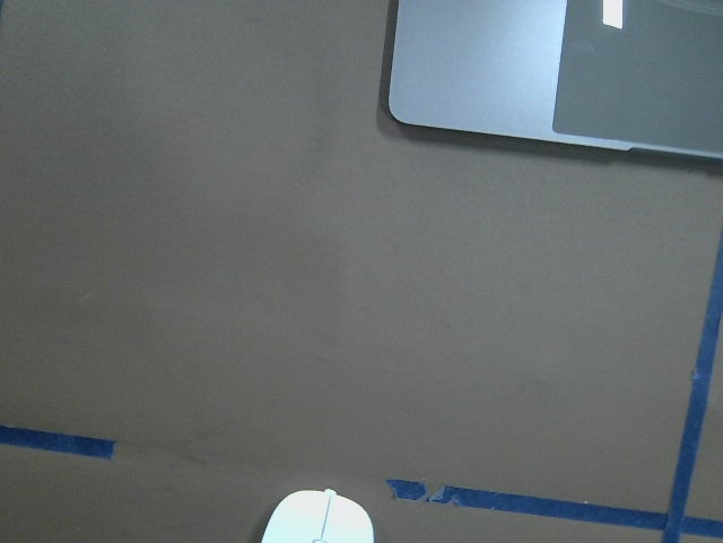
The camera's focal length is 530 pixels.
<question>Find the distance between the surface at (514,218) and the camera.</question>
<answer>I'd estimate 0.274 m.</answer>
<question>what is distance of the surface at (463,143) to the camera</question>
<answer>Approximately 0.272 m.</answer>
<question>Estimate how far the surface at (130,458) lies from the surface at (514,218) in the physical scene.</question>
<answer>Roughly 0.235 m.</answer>
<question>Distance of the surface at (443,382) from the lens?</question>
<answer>I'd say 0.276 m.</answer>
